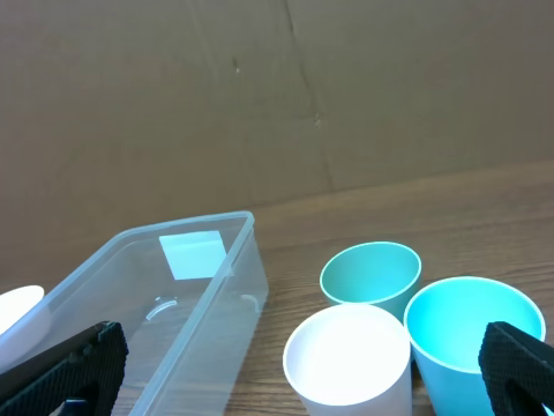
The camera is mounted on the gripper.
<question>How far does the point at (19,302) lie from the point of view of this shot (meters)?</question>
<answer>0.54</answer>
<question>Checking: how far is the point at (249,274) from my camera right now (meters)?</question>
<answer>0.38</answer>
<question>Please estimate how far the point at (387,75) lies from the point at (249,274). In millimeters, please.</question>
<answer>355</answer>
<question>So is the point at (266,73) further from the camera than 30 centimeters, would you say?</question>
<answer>yep</answer>
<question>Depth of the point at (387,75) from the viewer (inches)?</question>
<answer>21</answer>
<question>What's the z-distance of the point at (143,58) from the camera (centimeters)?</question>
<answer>61</answer>
